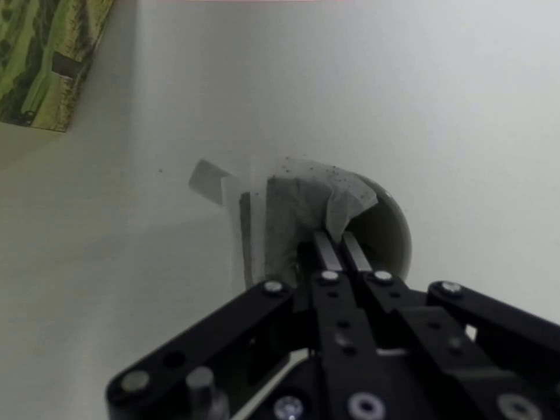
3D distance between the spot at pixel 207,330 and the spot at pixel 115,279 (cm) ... 21
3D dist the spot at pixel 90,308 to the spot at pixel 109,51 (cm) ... 17
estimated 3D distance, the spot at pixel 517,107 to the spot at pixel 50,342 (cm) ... 36
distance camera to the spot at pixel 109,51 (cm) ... 27
